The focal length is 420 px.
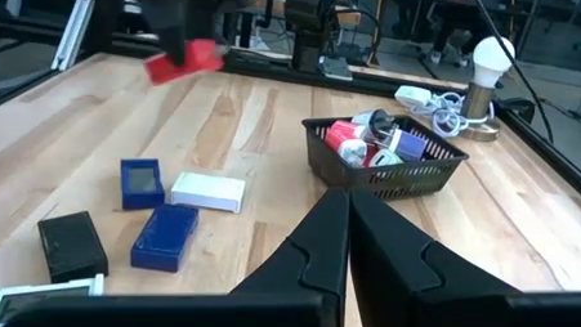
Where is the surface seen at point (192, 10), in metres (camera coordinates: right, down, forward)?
(-0.098, -0.153, 0.419)

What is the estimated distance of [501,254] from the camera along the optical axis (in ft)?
1.281

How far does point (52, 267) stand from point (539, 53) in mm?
4875

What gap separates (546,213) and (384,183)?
21.6 cm

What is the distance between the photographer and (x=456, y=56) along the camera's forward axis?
434.4 cm

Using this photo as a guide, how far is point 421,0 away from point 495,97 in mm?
3825

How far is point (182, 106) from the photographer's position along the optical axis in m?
0.587

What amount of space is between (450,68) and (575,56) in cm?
126.8

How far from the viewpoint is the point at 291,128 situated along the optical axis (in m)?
0.574

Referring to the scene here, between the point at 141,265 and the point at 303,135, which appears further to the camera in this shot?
the point at 303,135

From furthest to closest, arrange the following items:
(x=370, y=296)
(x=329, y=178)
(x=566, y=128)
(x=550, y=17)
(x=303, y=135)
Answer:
1. (x=550, y=17)
2. (x=566, y=128)
3. (x=303, y=135)
4. (x=329, y=178)
5. (x=370, y=296)

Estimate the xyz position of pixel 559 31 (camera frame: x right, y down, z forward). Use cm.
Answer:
(271.7, -132.9, 397.7)

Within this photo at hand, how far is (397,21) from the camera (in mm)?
4285

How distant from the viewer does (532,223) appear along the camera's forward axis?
1.454ft

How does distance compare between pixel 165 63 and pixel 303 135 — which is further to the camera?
pixel 303 135

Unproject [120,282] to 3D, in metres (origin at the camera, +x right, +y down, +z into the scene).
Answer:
(-0.117, 0.082, 0.301)

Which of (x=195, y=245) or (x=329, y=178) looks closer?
(x=195, y=245)

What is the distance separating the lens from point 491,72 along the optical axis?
0.613 metres

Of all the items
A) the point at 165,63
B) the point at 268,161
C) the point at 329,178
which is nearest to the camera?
the point at 165,63

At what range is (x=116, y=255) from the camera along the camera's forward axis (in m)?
0.325

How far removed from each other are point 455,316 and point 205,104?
584mm

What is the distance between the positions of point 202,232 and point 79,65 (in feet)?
1.505

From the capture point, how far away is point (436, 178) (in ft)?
1.384
